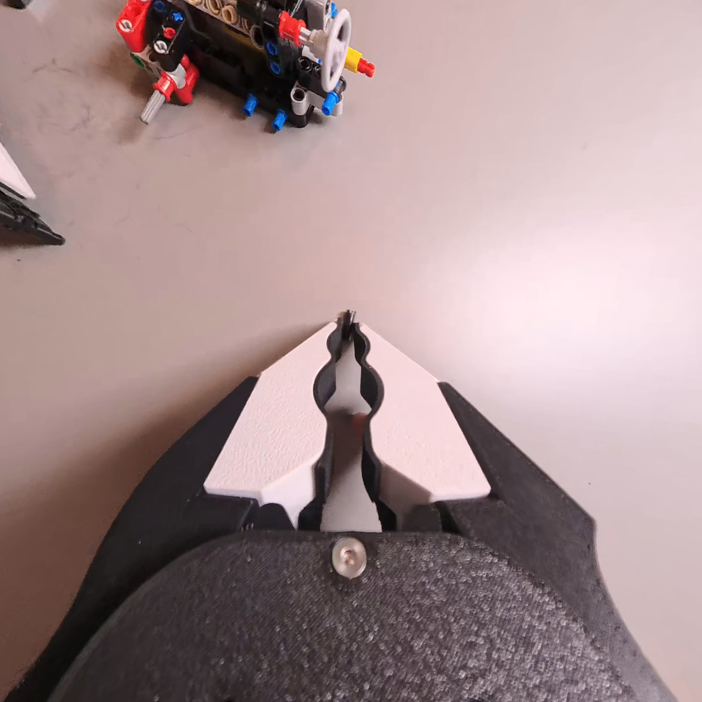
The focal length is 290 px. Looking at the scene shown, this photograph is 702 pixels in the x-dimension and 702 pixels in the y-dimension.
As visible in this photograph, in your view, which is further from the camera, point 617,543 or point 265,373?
point 617,543

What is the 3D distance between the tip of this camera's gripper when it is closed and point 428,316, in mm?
43

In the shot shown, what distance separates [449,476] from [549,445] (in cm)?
13.1

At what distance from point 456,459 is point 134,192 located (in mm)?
190

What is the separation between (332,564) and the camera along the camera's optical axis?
0.160 ft

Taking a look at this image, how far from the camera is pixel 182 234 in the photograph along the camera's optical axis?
0.151 meters

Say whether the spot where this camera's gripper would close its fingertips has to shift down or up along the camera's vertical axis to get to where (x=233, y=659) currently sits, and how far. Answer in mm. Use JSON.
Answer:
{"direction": "down", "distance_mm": 56}

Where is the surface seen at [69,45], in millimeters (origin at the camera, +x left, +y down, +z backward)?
(143, -155, -150)

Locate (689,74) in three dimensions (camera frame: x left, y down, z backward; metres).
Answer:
(-0.199, -0.162, -0.173)

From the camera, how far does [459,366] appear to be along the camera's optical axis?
16.0cm

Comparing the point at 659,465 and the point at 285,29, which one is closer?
the point at 285,29

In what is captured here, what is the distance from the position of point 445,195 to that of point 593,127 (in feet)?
0.317

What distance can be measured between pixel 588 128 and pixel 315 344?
202 mm

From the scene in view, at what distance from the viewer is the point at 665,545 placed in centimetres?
16.4

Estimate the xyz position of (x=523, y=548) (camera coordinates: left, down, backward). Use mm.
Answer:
(-32, 37, -54)

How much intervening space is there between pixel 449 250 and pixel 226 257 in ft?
0.389

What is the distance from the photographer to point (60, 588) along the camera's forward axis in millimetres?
142

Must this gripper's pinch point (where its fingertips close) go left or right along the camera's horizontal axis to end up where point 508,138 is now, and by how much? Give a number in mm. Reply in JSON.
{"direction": "right", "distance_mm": 88}

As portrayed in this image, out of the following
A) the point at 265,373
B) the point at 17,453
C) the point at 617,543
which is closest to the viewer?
the point at 265,373

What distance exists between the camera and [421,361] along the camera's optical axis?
0.519 feet

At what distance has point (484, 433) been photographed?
0.253 ft

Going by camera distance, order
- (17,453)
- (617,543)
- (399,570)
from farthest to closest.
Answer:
(617,543) > (17,453) > (399,570)

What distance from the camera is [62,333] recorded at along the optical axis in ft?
0.478

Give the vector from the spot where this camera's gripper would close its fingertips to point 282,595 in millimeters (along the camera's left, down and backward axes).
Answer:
(11, 52, 107)

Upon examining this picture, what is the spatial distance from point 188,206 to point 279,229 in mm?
48

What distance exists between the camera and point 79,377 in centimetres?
14.6
